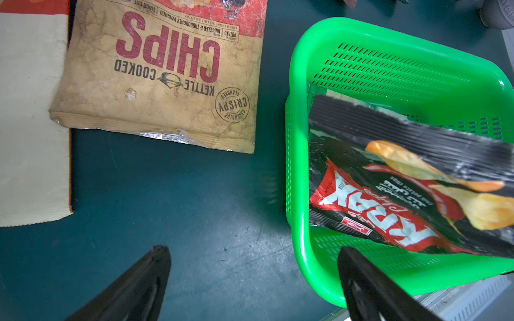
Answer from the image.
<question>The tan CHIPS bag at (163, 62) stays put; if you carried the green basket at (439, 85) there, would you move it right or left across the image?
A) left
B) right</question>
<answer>A) left</answer>
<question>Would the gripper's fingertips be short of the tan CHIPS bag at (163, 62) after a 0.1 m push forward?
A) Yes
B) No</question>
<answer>A) Yes</answer>
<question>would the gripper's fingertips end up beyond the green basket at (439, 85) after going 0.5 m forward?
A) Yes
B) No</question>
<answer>A) Yes</answer>
